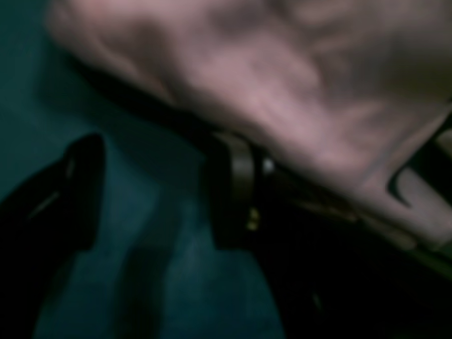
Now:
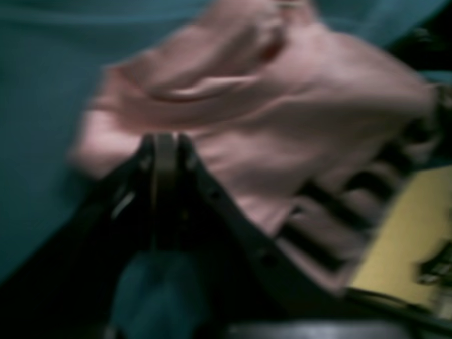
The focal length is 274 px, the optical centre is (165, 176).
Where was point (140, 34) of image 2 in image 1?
out of view
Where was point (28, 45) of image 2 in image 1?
out of view
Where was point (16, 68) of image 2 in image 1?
out of view
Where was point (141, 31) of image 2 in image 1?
out of view
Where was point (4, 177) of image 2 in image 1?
out of view
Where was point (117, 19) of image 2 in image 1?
out of view
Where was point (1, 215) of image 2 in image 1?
out of view
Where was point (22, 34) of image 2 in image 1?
out of view
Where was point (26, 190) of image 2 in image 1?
out of view
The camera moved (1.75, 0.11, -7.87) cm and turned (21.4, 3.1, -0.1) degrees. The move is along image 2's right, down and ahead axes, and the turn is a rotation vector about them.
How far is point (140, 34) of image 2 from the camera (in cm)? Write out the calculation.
In image 1: out of view, so can't triangulate
Estimated depth ≈ 22.3 cm
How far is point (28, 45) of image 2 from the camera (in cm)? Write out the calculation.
In image 1: out of view, so can't triangulate
Estimated depth ≈ 19.8 cm
